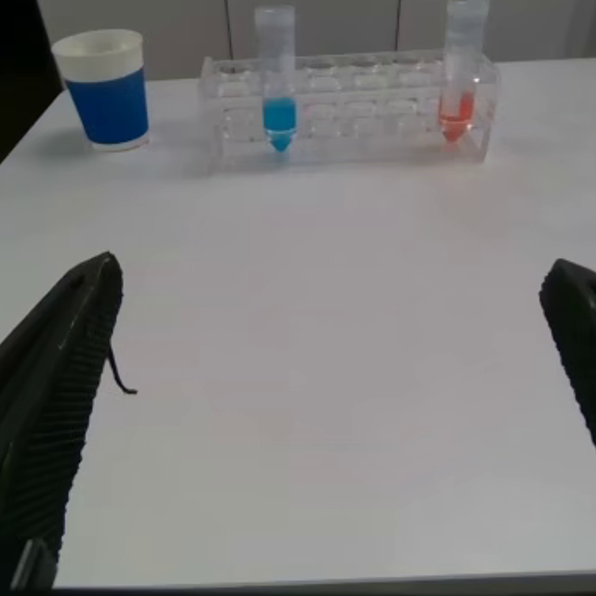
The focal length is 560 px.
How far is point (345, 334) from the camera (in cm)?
32.0
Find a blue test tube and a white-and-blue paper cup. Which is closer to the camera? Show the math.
Blue test tube: at (276, 19), depth ≈ 41.8 cm
White-and-blue paper cup: at (101, 62), depth ≈ 46.2 cm
Depths: 41.8 < 46.2
Closer to the camera: blue test tube
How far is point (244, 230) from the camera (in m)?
0.407
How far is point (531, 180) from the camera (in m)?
0.442
